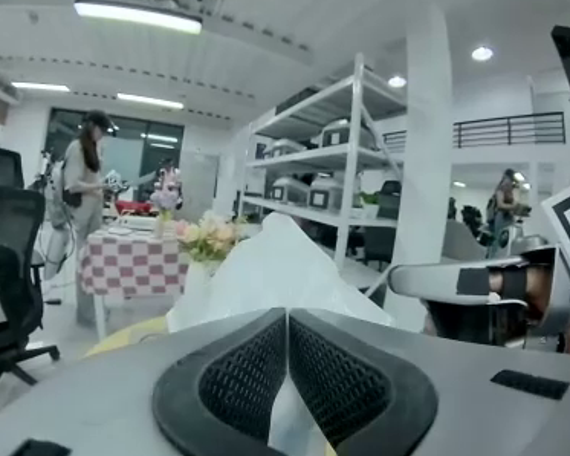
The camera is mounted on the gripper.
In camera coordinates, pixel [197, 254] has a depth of 56 centimetres.
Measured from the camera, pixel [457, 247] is 142 centimetres away.
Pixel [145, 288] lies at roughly 129 centimetres from the camera.
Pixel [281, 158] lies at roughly 194 centimetres from the camera.
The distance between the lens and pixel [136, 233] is 134 centimetres.
